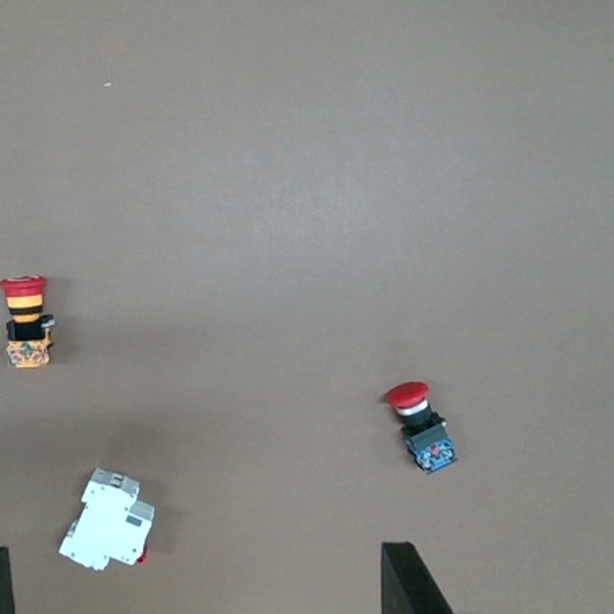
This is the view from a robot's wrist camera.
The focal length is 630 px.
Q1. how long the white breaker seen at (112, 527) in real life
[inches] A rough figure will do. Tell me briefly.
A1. The estimated length of the white breaker seen at (112, 527) is 3 in.

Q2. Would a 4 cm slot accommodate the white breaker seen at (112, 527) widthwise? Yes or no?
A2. no

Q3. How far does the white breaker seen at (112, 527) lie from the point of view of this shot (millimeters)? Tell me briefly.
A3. The z-distance from the camera to the white breaker seen at (112, 527) is 554 mm.

